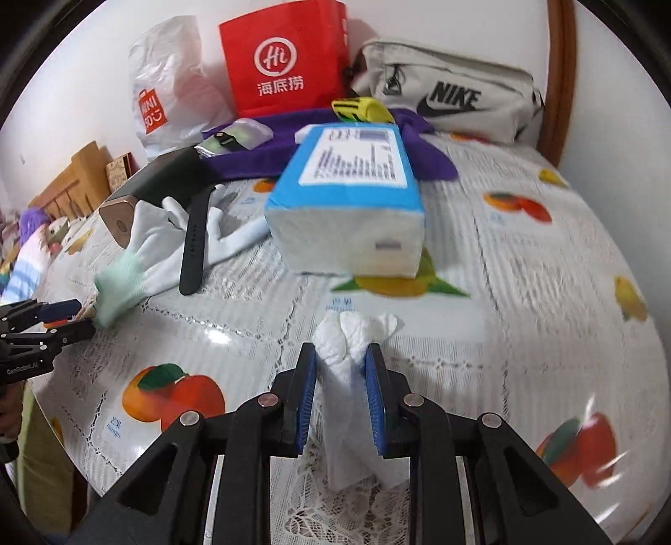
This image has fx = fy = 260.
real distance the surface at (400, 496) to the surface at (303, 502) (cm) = 4.4
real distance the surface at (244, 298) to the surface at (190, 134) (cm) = 47.6
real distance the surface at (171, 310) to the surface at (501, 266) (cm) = 24.8
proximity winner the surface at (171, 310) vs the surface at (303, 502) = surface at (303, 502)
